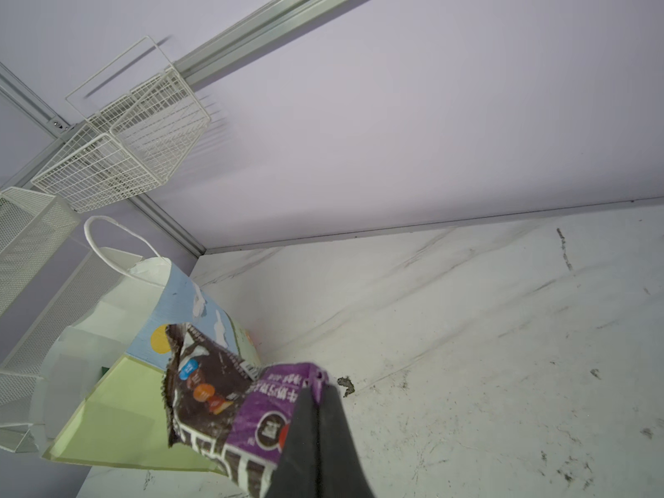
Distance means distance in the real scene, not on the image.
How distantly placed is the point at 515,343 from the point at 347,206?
34.7cm

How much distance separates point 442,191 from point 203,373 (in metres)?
0.478

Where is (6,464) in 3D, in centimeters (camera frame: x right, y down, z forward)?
(-59.0, 36.6, 48.0)

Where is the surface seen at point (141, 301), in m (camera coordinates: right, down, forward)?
(-0.290, 0.075, 0.409)

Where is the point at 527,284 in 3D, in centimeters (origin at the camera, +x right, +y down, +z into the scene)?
(27.9, 4.7, 42.1)

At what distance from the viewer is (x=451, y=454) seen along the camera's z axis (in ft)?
1.145

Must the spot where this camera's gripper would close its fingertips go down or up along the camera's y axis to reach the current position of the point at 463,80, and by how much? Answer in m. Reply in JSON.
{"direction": "up", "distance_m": 0.247}

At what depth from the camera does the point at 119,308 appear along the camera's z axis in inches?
15.43

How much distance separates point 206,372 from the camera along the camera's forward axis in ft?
0.378

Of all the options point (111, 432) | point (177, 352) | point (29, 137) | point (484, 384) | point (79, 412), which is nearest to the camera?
point (177, 352)

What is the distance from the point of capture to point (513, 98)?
1.195 feet

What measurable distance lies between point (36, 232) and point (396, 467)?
61.9 cm

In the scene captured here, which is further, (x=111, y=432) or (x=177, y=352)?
(x=111, y=432)

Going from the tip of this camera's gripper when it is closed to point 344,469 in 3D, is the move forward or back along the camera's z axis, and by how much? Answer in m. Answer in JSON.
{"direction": "back", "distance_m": 0.033}

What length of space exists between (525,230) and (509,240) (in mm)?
28

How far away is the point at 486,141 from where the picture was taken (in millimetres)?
415

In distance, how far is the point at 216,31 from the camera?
1.179 ft

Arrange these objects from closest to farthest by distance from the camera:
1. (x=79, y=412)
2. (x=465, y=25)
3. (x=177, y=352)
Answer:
1. (x=177, y=352)
2. (x=79, y=412)
3. (x=465, y=25)

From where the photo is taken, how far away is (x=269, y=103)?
0.432 m

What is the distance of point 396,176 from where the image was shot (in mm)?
494

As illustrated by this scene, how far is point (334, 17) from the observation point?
0.327m

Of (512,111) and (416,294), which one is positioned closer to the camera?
(512,111)

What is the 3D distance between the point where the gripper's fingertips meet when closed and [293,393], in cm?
0.7

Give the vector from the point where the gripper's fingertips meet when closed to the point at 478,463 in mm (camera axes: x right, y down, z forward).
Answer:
(172, 181, 240)

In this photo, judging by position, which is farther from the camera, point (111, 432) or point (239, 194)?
point (239, 194)

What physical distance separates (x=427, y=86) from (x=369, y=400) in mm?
415

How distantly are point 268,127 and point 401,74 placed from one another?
225 mm
